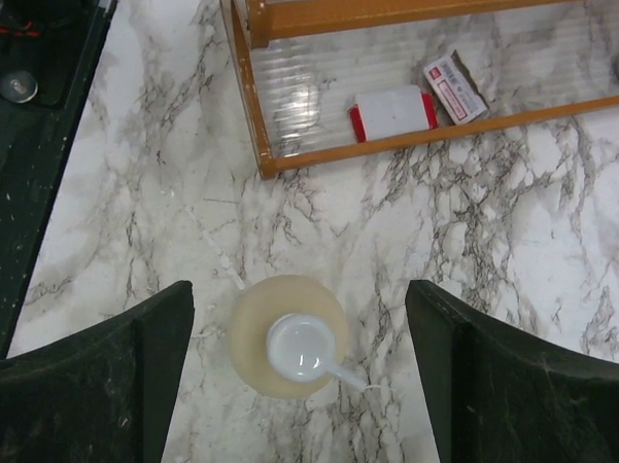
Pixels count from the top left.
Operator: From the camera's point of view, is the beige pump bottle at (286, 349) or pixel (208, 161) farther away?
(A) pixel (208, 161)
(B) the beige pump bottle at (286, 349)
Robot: A
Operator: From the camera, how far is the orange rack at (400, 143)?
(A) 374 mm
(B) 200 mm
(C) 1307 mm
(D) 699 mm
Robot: A
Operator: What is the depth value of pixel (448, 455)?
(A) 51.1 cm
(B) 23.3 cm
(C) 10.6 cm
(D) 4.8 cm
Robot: C
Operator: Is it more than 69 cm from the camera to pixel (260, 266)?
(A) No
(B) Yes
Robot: A
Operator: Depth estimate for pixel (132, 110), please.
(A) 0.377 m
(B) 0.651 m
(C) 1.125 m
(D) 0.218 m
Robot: A
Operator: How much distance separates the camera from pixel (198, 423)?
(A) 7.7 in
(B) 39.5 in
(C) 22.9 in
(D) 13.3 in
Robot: D
